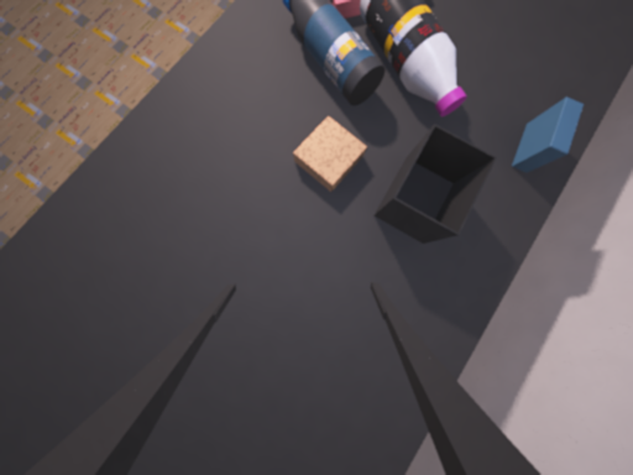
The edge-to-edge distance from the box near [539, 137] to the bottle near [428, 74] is 3.8 in.
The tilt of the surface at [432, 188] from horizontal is 0 deg.
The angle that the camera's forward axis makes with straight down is 9 deg.
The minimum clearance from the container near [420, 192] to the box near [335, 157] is 1.9 in.
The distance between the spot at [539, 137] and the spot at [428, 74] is 6.0 in.
